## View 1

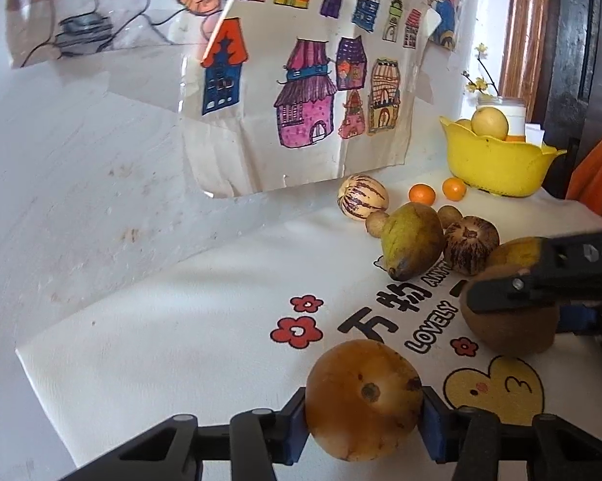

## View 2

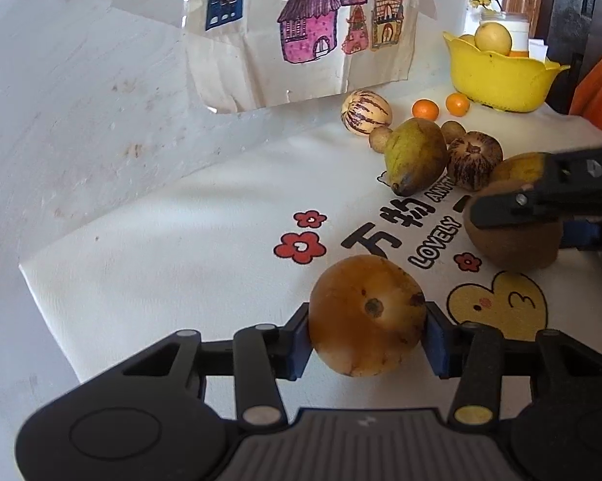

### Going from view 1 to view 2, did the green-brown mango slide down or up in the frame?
Up

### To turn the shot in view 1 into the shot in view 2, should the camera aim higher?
No

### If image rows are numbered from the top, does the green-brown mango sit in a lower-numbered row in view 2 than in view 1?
Yes

